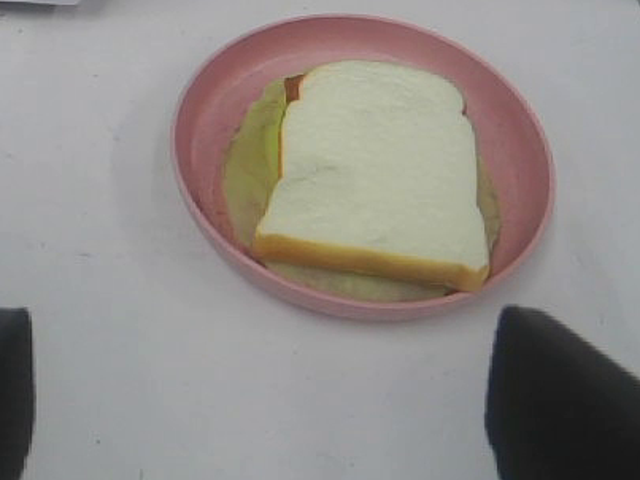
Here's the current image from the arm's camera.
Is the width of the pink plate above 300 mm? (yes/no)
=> No
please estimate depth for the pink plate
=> 495 mm
